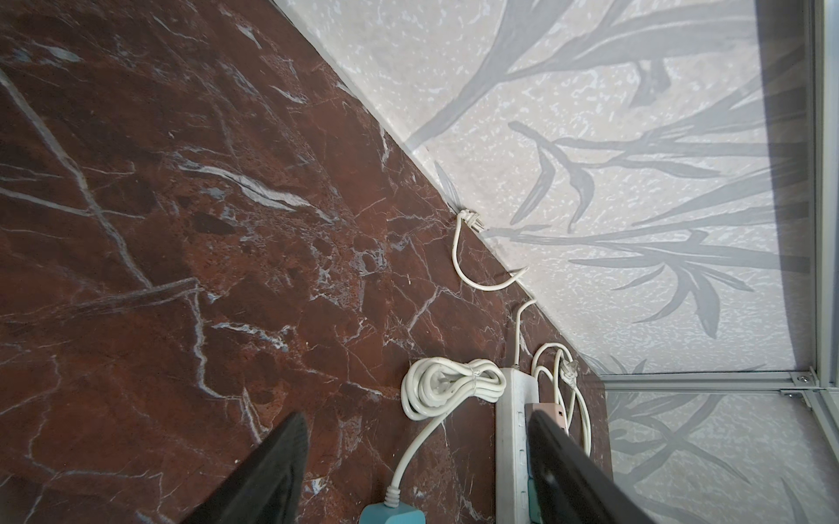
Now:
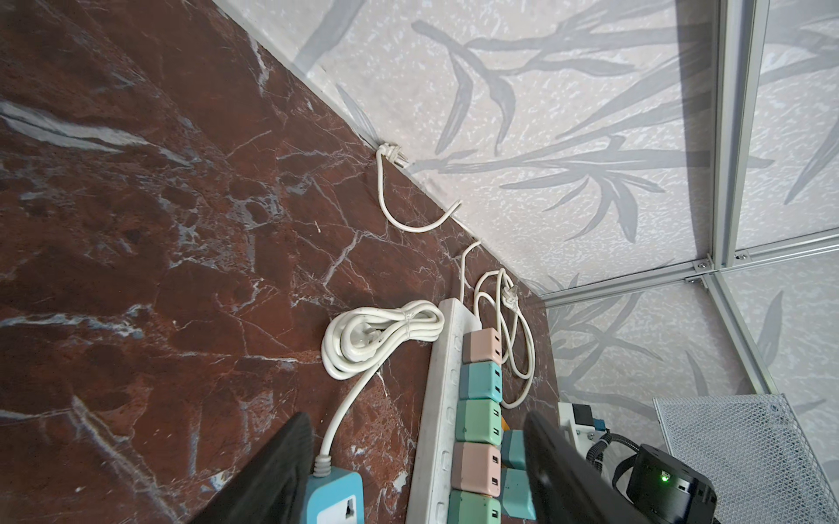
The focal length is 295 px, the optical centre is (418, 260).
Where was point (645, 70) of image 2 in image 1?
[732, 176]
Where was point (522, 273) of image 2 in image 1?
[582, 348]
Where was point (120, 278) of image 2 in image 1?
[281, 304]
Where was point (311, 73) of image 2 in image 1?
[416, 151]
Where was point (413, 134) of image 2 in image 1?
[493, 206]
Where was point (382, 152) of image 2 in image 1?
[462, 216]
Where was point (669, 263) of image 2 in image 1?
[758, 369]
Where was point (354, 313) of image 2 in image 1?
[432, 361]
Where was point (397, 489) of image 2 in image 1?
out of view
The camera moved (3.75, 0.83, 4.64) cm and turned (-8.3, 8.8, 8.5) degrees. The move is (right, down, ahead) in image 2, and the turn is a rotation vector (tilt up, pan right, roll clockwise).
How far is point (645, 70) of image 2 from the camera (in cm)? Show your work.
Match in image 1: (732, 176)
Lens distortion: small, but non-square pixels can throw off triangulation
Depth ≈ 35.8 cm
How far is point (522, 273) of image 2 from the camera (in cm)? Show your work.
Match in image 1: (582, 348)
Lens distortion: small
With the camera's turn undone = (582, 348) rotated by (8.3, -8.8, -8.5) degrees = (531, 279)
Disparity in x = 531 - 522 = 9 px, too small to triangulate
Depth ≈ 78.3 cm
